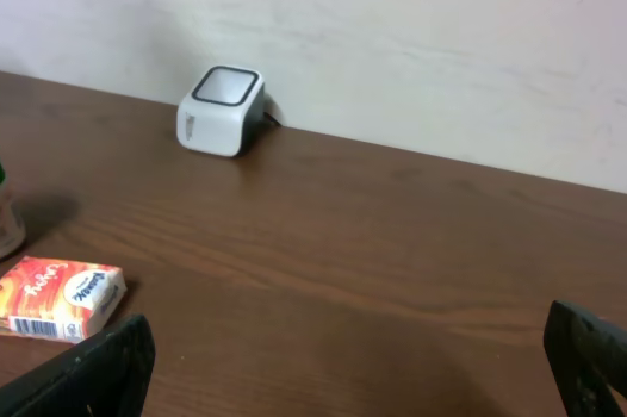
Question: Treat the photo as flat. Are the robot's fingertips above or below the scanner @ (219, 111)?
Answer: below

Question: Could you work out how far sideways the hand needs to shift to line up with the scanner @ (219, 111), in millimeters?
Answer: 149 mm left

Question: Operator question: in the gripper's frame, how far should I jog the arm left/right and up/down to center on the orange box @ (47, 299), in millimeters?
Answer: 192 mm left and 90 mm down

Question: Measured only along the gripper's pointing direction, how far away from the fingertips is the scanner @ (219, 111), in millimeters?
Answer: 395 mm

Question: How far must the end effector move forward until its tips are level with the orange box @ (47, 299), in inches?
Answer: 5.0 in

